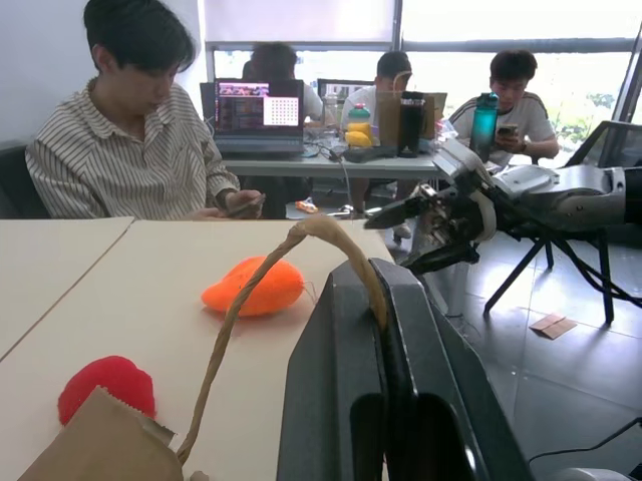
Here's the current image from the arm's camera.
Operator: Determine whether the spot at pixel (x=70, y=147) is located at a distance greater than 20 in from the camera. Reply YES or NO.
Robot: YES.
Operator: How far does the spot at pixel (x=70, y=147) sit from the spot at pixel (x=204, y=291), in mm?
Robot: 637 mm.
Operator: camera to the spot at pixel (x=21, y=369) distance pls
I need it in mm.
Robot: 362 mm.
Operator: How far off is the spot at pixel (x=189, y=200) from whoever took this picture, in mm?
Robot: 1061 mm.
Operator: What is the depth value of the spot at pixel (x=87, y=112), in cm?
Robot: 88 cm.
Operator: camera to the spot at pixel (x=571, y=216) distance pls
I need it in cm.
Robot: 36 cm.
